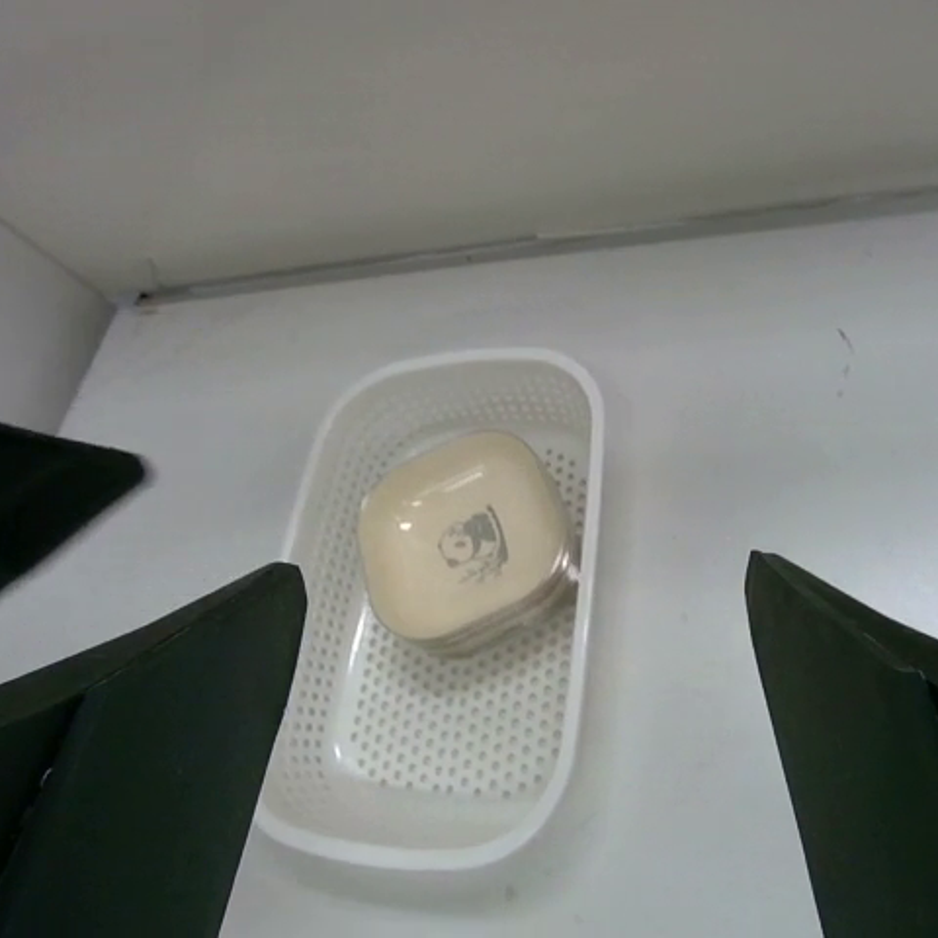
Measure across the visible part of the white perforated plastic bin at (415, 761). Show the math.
Physical size ≈ 35.6 cm
Edge pixels: (407, 867), (464, 355)
Apparent size = √((464 − 407)² + (867 − 355)²) = 515 px
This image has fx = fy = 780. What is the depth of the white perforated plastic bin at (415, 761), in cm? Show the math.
Distance from the camera = focal length × physical size ÷ apparent size = 780 × 35.6 ÷ 515 = 53.9 cm
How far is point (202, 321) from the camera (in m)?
0.871
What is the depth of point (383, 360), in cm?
74.7
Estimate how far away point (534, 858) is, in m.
0.496
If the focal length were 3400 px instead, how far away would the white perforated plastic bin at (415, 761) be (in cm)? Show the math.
Distance from the camera = focal length × physical size ÷ apparent size = 3400 × 35.6 ÷ 515 = 235.0 cm
